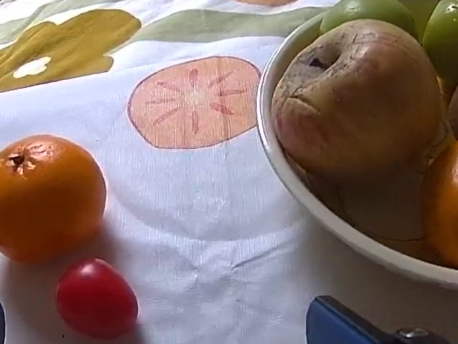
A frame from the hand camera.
Which side edge of the image is the pear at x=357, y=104 close to, right or left? right
If a cloth were dragged sideways across the view toward the right, which would be the final one it met, the pear or the cherry tomato at x=93, y=296? the pear
Scanning this photo from bottom to top, which do you reach first, the cherry tomato at x=93, y=296 or the pear? the cherry tomato
If a camera held a short fixed distance away must tile images to capture a whole object, which of the cherry tomato at x=93, y=296 or the pear would need fewer tiles? the cherry tomato
When carrying the cherry tomato at x=93, y=296 past obstacles, does the arm need less clearance than with the pear? yes
If the image is read out row by row starting from the top, is the cherry tomato at x=93, y=296 reached after the pear? yes
